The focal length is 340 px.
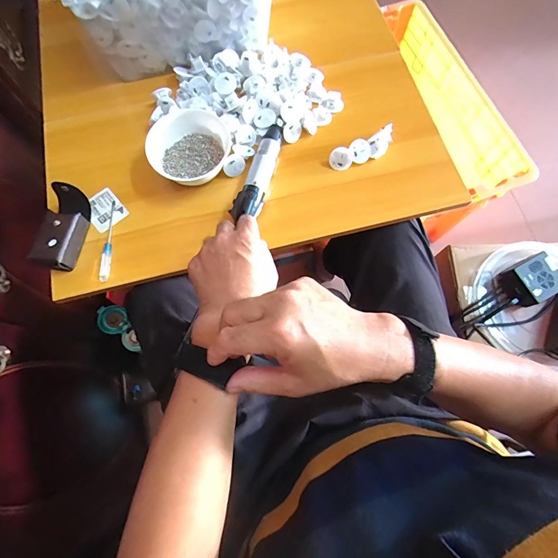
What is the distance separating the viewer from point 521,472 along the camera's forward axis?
26.9 cm

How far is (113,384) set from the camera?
2.368 feet

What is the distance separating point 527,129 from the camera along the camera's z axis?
1383mm

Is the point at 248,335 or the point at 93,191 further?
the point at 93,191

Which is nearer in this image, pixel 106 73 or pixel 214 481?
pixel 214 481

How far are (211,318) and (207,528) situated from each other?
167 millimetres

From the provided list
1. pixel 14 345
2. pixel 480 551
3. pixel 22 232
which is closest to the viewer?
pixel 480 551

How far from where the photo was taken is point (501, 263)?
0.651 meters

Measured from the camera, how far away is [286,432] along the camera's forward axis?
41.5cm

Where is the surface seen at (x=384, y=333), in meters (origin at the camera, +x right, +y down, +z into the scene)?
(0.085, 0.044, 0.274)

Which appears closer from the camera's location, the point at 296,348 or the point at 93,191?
the point at 296,348

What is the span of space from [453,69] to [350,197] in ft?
1.877

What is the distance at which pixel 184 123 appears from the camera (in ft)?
1.621

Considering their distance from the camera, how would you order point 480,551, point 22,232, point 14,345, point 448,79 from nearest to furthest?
point 480,551 < point 14,345 < point 22,232 < point 448,79

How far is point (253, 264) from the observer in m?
0.345

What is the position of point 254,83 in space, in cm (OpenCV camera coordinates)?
(-3.7, -29.7, 51.9)

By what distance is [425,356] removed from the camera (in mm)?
278

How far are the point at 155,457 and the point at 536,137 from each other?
5.562 feet

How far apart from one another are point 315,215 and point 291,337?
0.957 ft

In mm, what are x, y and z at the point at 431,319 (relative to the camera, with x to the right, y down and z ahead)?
(219, 59, 491)

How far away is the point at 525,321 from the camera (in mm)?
616

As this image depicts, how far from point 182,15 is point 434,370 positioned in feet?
1.802

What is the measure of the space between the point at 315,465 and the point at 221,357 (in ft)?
0.584
